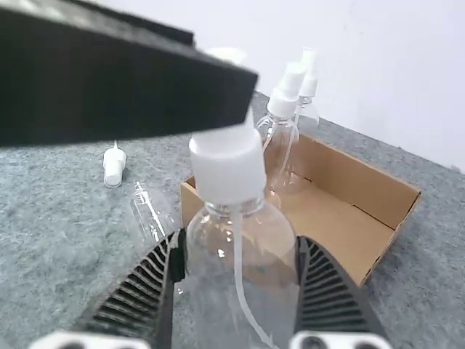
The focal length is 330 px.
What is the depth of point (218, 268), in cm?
12.0
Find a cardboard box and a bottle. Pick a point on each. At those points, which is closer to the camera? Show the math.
Cardboard box: pixel (344, 203), depth ≈ 34.9 cm
Bottle: pixel (241, 273), depth ≈ 11.7 cm
Comparison: 11.7 < 34.9
Closer to the camera: bottle
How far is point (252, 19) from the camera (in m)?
0.498
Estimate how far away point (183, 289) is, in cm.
25.7
